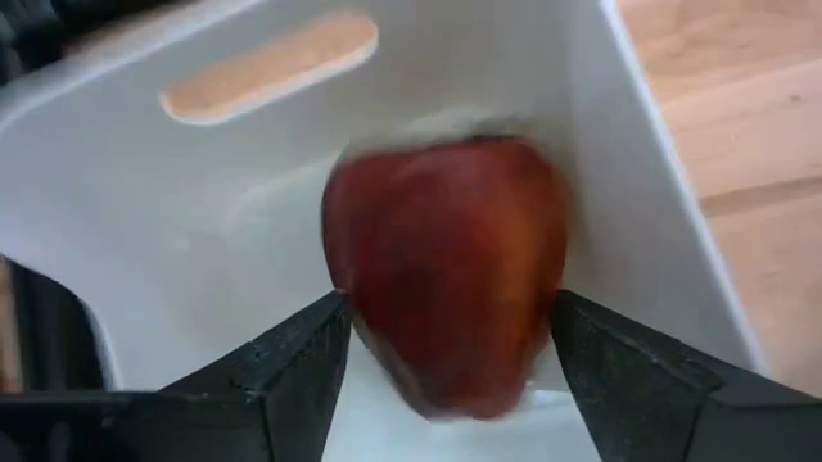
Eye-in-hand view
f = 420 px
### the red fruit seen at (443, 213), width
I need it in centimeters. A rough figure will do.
I'd say 6 centimeters.

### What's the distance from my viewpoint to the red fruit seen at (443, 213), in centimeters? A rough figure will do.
The camera is 10 centimeters from the red fruit seen at (443, 213).

